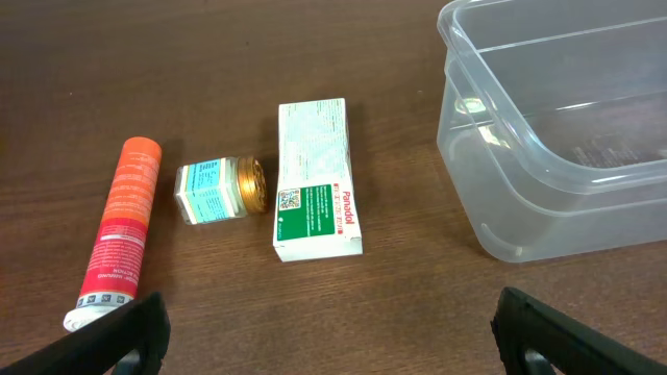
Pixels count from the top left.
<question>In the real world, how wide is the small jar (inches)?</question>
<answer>Approximately 1.5 in.</answer>
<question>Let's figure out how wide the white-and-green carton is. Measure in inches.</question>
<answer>I'd estimate 1.8 in.</answer>
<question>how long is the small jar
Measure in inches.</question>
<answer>About 2.2 in, I think.</answer>
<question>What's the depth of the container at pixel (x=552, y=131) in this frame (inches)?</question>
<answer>The depth is 10.1 in.</answer>
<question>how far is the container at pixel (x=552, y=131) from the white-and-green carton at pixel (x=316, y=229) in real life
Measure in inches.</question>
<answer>About 7.8 in apart.</answer>
